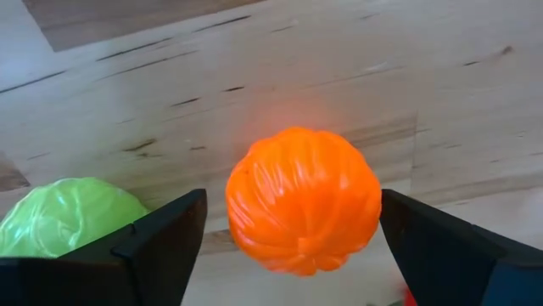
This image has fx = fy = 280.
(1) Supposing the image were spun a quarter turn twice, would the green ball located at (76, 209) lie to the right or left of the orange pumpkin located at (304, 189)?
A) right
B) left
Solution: A)
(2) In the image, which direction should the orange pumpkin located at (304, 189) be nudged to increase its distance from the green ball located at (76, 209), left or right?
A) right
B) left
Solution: A)
